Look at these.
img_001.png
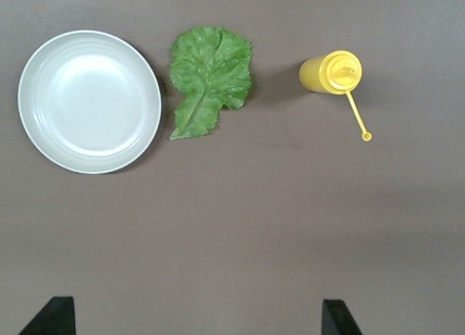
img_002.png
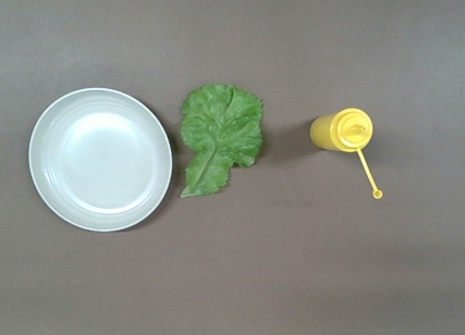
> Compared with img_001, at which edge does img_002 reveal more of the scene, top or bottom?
Top.
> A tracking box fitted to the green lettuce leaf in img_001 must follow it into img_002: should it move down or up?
Down.
